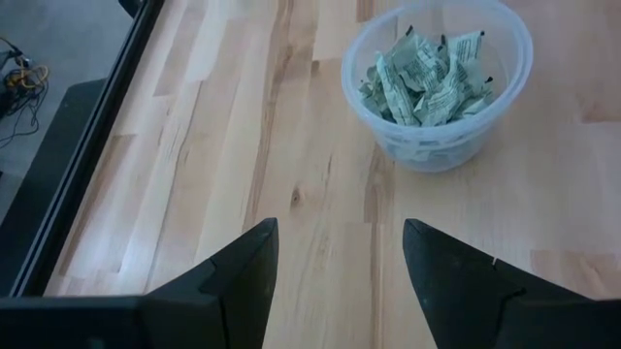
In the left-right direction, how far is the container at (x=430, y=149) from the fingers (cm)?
right 6.0 centimeters
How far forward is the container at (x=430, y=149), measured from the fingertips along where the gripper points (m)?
0.088 meters
